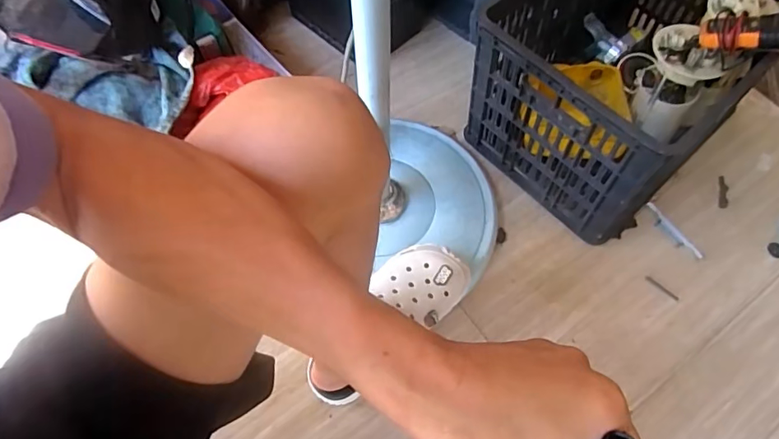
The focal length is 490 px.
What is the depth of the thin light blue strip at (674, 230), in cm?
84.8
